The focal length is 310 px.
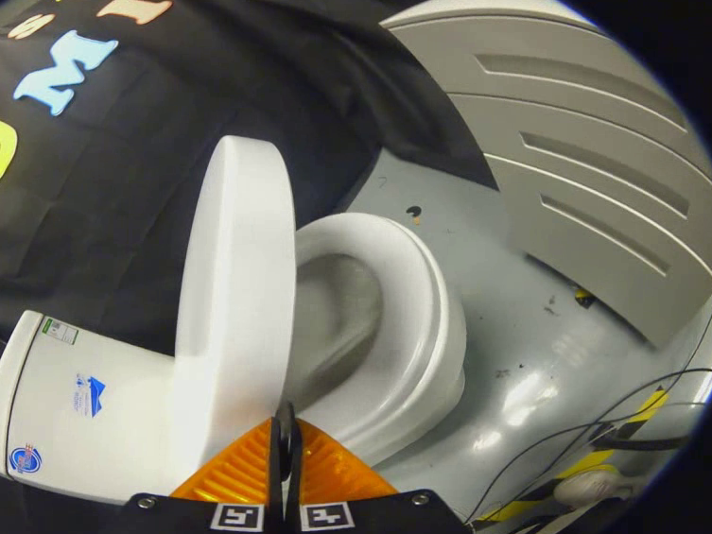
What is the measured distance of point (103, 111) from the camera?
0.633 m

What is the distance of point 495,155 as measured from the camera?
0.387m

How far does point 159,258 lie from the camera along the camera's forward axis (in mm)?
897

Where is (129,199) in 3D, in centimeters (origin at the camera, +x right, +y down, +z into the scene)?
(-71.0, -27.4, 78.5)

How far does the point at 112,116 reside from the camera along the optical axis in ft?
2.167

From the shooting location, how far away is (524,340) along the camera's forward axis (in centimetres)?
53.7

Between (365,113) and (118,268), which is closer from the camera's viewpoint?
(118,268)

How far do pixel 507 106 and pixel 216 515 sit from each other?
41.8 cm

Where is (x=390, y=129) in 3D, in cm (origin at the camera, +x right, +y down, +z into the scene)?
(15.9, -60.1, 107.7)

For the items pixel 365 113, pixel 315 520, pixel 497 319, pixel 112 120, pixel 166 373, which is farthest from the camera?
pixel 365 113

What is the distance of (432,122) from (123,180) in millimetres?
1044

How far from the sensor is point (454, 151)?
971 millimetres

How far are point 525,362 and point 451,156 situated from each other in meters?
0.798

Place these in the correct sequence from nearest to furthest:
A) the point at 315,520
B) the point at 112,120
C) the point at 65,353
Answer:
1. the point at 315,520
2. the point at 65,353
3. the point at 112,120

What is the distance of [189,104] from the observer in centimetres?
78.5

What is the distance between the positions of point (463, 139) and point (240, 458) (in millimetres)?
1071

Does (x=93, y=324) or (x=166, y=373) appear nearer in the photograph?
(x=166, y=373)

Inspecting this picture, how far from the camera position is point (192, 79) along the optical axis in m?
0.754

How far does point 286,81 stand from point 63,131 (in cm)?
81.6

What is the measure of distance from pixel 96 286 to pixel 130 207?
1.127ft

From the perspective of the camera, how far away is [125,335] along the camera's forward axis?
877mm

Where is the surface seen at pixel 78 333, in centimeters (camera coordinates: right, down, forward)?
(-45.7, 11.9, 35.4)

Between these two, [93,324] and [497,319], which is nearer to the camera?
[497,319]
